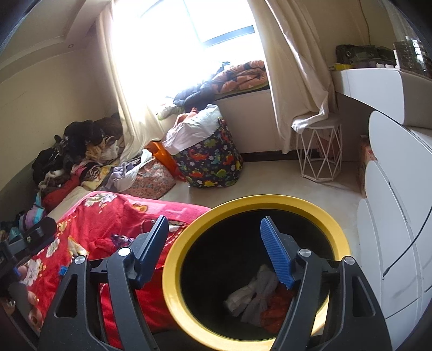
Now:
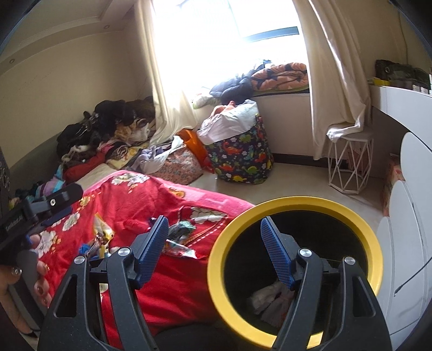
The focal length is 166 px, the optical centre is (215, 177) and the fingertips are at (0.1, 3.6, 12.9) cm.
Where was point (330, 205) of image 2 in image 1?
[292, 201]
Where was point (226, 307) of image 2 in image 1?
[185, 316]
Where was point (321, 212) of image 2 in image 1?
[282, 209]
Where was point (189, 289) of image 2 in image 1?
[154, 298]
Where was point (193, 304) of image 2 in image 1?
[161, 312]
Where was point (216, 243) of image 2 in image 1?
[170, 252]
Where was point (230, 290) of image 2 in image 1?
[190, 298]
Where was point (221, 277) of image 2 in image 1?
[177, 286]
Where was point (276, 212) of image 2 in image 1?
[233, 213]
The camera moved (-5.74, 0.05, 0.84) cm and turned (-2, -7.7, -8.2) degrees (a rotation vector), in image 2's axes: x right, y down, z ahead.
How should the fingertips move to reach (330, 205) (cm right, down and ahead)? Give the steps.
Same point in image 1: (292, 201)
Lens distortion: too large to triangulate
Depth by eye: about 25.5 cm
Right of the camera: about 21.9 cm
Down from the camera: about 5.3 cm
From the fingertips = (right, down, depth) - fingertips = (21.9, 5.3, 25.5) - (0.1, 3.6, 12.9) = (21.8, 1.7, 12.6) cm
If I closed now, would that point be between the fingertips? no
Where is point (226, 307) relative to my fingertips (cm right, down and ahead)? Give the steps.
Same point in image 1: (185, 316)
Lens distortion: too large to triangulate
Depth by eye: about 15.2 cm
Right of the camera: about 1.4 cm
Down from the camera: about 15.4 cm
From the fingertips = (right, down, depth) - fingertips = (1.4, 15.4, 15.2) - (0.1, 3.6, 12.9) = (1.3, 11.8, 2.3) cm
If I closed now, would that point be between the fingertips? no
